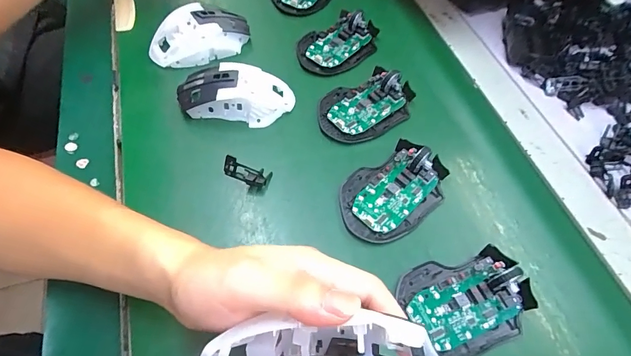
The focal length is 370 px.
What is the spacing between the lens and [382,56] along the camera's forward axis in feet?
1.504

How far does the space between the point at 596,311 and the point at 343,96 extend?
29.9cm

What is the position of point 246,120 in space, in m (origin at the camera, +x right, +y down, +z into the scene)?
(-0.071, -0.059, 0.384)

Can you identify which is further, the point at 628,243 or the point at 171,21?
the point at 171,21

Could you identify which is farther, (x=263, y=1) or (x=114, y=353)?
(x=263, y=1)

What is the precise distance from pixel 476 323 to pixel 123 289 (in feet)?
0.832

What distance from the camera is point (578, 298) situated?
1.009 feet

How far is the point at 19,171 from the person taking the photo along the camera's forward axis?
0.264 m

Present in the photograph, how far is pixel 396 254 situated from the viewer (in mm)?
316

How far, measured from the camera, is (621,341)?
0.956 ft

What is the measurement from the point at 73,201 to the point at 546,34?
56.2cm

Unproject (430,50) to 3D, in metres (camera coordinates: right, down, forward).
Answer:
(0.145, -0.160, 0.469)

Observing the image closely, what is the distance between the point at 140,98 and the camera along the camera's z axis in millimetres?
405

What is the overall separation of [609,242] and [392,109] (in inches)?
9.31

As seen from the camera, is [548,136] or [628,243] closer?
[628,243]

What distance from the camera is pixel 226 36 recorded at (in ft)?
1.401

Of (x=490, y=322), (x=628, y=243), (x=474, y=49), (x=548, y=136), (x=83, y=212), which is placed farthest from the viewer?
(x=474, y=49)

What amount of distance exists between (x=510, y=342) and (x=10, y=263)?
36.5 cm

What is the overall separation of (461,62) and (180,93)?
33.3 cm

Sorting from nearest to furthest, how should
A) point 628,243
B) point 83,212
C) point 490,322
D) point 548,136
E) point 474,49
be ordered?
point 83,212 < point 490,322 < point 628,243 < point 548,136 < point 474,49

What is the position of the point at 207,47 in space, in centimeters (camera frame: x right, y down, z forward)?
(-11.9, -14.4, 41.1)

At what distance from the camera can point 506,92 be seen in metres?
0.442

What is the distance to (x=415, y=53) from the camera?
0.464 metres
